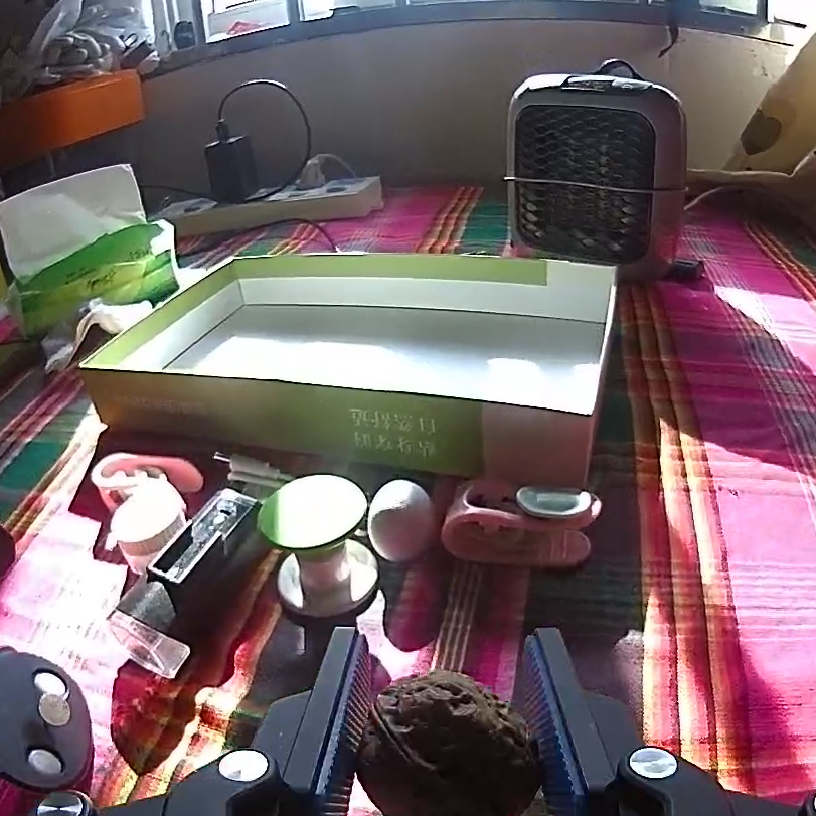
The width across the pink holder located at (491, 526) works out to 2.5 centimeters.
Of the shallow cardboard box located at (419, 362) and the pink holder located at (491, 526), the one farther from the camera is the shallow cardboard box.
